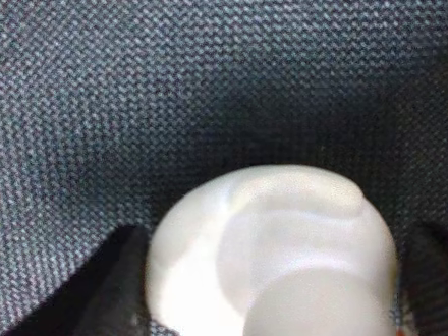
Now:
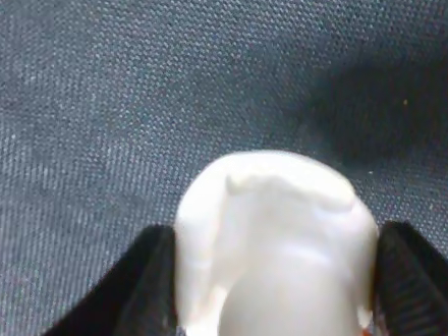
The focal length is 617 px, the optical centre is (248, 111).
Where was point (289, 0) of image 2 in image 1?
out of view
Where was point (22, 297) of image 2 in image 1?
out of view
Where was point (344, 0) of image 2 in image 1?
out of view
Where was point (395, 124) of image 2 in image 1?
out of view
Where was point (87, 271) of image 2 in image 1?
out of view
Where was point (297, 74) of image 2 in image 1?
[286, 101]
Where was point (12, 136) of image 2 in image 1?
out of view
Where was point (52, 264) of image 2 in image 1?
out of view
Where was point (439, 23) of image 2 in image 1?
out of view
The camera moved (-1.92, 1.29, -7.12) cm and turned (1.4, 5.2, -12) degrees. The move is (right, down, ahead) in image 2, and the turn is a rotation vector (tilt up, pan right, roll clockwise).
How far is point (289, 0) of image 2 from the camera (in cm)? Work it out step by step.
Match in image 1: out of view, so can't triangulate
Estimated depth ≈ 18.7 cm
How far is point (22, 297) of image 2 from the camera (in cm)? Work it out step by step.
Match in image 1: out of view, so can't triangulate
Estimated depth ≈ 22.6 cm
